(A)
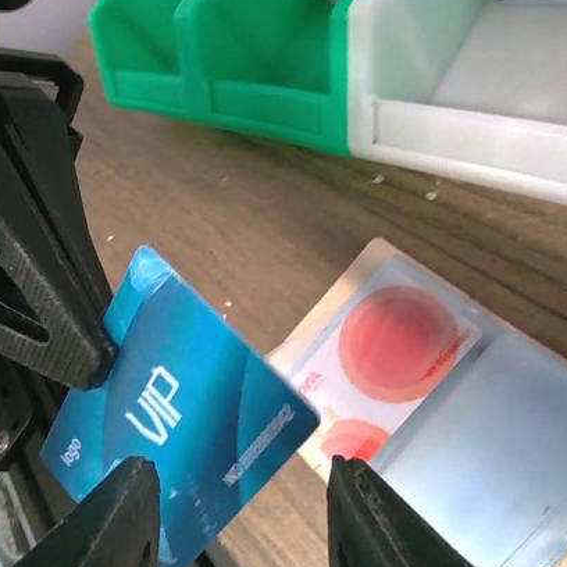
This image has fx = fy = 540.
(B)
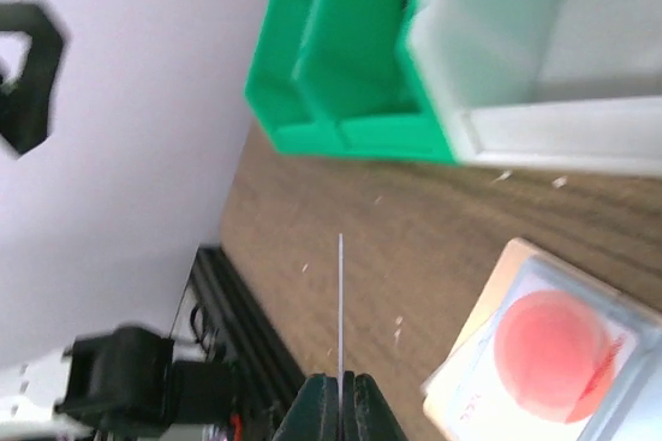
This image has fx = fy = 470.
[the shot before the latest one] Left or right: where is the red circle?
right
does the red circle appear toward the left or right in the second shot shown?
right
